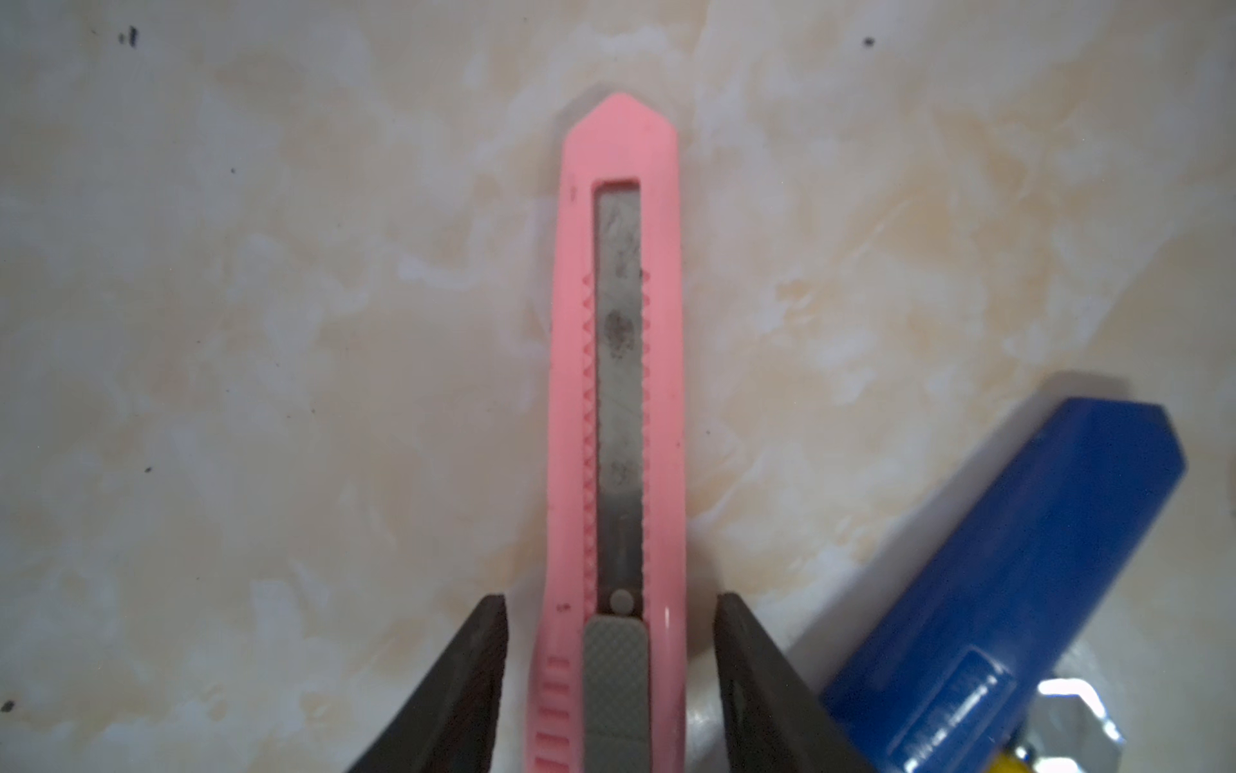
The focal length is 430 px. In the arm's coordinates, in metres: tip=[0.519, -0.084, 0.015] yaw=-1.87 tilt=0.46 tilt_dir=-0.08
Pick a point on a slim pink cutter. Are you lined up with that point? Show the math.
Slim pink cutter: at (620, 146)
Where the gripper would land: (612, 622)
Gap right in the image ≈ 0.002 m
Gap up in the image ≈ 0.095 m
Image right, in the arm's axes = (cos(yaw), sin(yaw)) = (cos(-1.87), sin(-1.87)) = (-0.295, -0.956)
Image up, in the arm's axes = (-sin(yaw), cos(yaw)) = (0.956, -0.295)
Move = gap right × image right + gap up × image up = 0.002 × (-0.295, -0.956) + 0.095 × (0.956, -0.295) = (0.090, -0.030) m
Goal = tip + move = (0.519, -0.084) + (0.090, -0.030) = (0.609, -0.114) m
Distance to move = √(0.090² + (-0.030)²) = 0.095 m
Lined up (within 0.02 m)? 0.095 ≥ 0.02, so no
